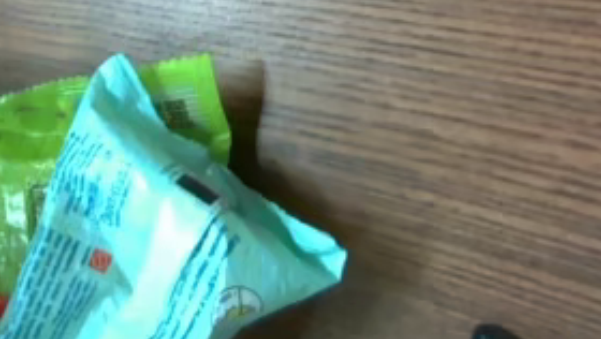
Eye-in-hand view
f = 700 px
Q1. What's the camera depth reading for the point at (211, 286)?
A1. 0.158 metres.

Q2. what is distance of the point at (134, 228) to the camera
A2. 0.171 metres.

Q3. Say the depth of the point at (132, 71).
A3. 0.187 metres.

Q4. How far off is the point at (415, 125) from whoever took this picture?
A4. 0.186 metres.

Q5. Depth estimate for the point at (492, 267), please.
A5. 0.184 metres.

